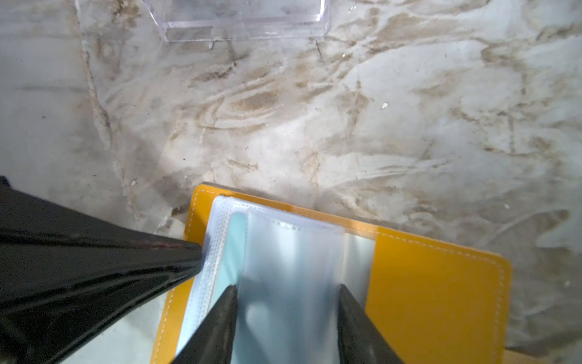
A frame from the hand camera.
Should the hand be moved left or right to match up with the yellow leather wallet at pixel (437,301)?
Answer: Right, I think.
